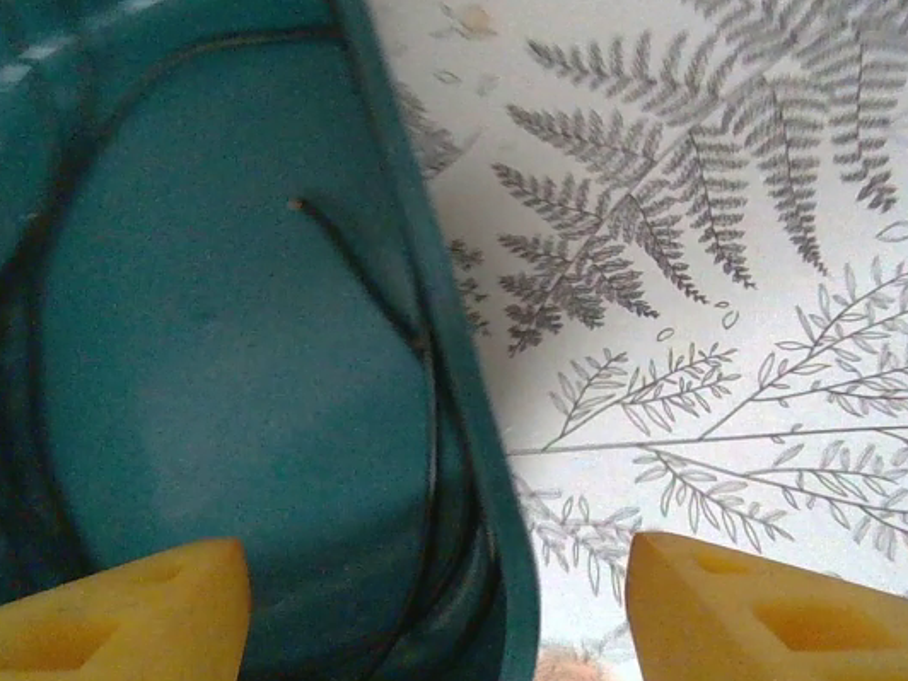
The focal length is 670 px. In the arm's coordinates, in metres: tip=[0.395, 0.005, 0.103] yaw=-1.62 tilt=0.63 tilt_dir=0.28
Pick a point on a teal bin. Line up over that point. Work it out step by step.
Teal bin: pixel (173, 325)
Going straight down, the gripper lands at: (471, 536)
Error right in the picture: about -0.102 m
Error up in the picture: about 0.051 m
Picture right, in the arm's axes = (cos(yaw), sin(yaw)) = (cos(-1.62), sin(-1.62)) = (-0.049, -0.999)
Picture up, in the arm's axes = (-sin(yaw), cos(yaw)) = (0.999, -0.049)
Move = error right * picture right + error up * picture up = -0.102 * (-0.049, -0.999) + 0.051 * (0.999, -0.049) = (0.056, 0.099) m
Target = tip + move = (0.395, 0.005) + (0.056, 0.099) = (0.451, 0.104) m
Distance to move = sqrt(0.056^2 + 0.099^2) = 0.114 m
Lined up to begin with (within 0.02 m)? 0.114 >= 0.02, so no
